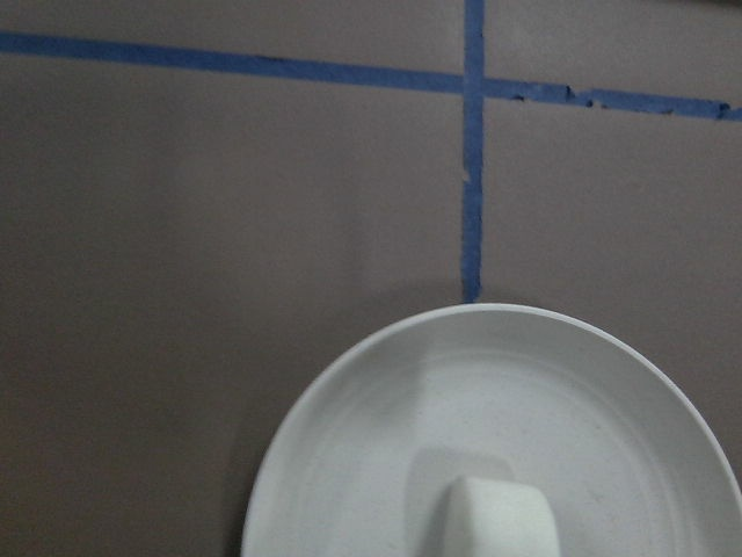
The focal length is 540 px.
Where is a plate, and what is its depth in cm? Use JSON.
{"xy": [499, 391], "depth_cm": 24.5}
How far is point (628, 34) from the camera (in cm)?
28.2
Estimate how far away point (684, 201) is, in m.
0.275
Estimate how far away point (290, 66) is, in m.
0.260
